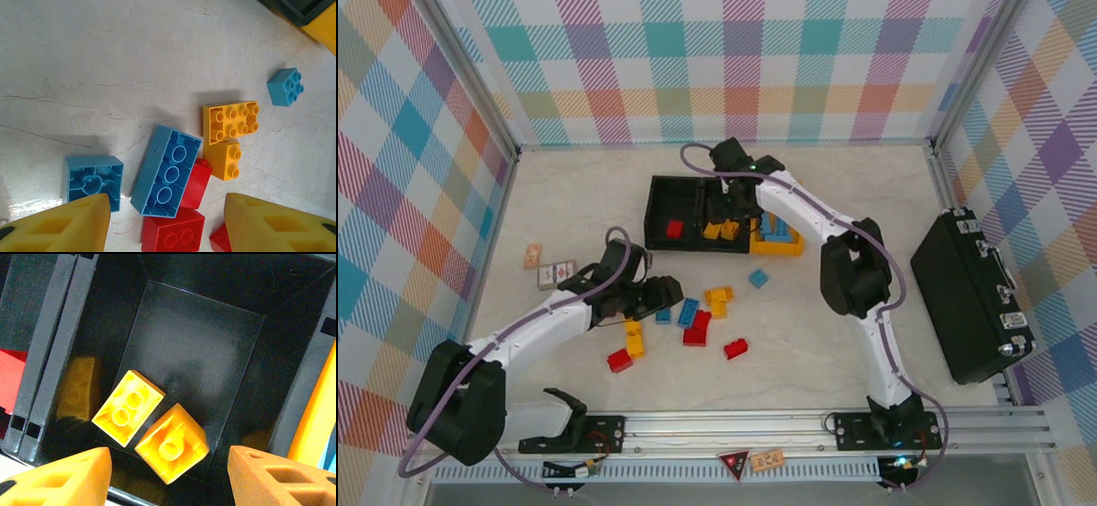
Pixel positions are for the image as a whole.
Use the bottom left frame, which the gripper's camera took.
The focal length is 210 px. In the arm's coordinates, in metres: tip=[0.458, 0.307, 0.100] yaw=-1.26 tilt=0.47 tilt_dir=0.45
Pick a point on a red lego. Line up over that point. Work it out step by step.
Red lego: at (10, 380)
Where the gripper would land: (172, 441)
Gap right in the picture ≈ -0.118 m
Gap up in the picture ≈ 0.038 m
Picture right, in the arm's axes = (cos(yaw), sin(yaw)) = (cos(-1.26), sin(-1.26)) = (0.306, -0.952)
Picture up, in the arm's axes = (-sin(yaw), cos(yaw)) = (0.952, 0.306)
Move = gap right × picture right + gap up × picture up = -0.118 × (0.306, -0.952) + 0.038 × (0.952, 0.306) = (0.000, 0.124) m
Goal = tip + move = (0.458, 0.307) + (0.000, 0.124) = (0.458, 0.431) m
Length of the move = √(0.000² + 0.124²) = 0.124 m
Already lined up (within 0.02 m)? 0.124 ≥ 0.02, so no
